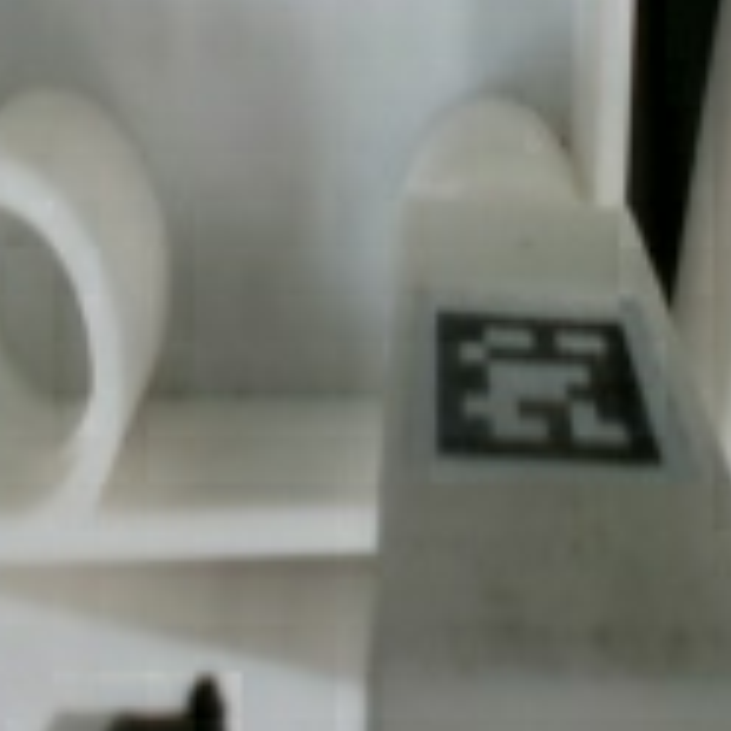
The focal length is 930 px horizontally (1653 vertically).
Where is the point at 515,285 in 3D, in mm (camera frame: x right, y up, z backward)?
(17, 5, -105)

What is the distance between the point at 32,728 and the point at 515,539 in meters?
0.098

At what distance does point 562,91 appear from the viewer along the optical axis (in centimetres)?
15.0

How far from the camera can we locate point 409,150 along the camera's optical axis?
15.3 cm

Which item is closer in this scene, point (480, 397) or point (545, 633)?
point (545, 633)

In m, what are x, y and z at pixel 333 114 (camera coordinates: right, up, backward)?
(-0.005, 0.023, -0.153)

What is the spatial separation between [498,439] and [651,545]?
0.016 meters

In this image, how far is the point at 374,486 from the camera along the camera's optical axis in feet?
0.470

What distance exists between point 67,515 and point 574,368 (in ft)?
0.266

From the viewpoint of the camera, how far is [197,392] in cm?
16.3

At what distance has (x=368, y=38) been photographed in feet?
0.493

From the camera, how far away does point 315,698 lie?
0.145 meters

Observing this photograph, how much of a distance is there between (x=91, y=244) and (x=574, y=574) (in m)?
0.085

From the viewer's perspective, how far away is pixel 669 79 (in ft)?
0.486

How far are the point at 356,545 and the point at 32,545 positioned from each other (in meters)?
0.046

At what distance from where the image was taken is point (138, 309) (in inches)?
5.69

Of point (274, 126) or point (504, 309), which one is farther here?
point (274, 126)

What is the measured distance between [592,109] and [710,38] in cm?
2.6

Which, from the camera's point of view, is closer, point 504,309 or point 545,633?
point 545,633

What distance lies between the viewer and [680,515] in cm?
7.6

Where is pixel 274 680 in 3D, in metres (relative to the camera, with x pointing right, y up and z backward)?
(-0.013, -0.027, -0.144)

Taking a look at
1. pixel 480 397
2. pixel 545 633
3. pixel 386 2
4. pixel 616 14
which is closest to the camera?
pixel 545 633

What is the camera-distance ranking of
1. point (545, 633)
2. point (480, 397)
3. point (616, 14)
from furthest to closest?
point (616, 14)
point (480, 397)
point (545, 633)
